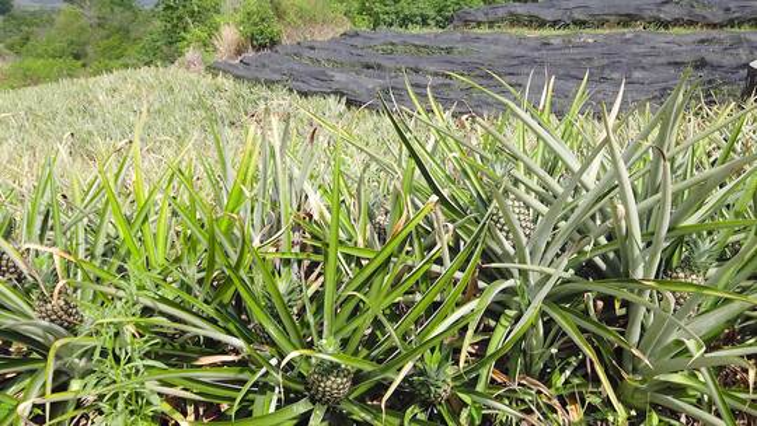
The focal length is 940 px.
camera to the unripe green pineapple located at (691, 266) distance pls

about 2.58 m

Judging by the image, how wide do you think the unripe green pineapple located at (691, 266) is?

about 0.08 m

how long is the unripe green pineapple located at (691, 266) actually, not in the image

about 0.20 m

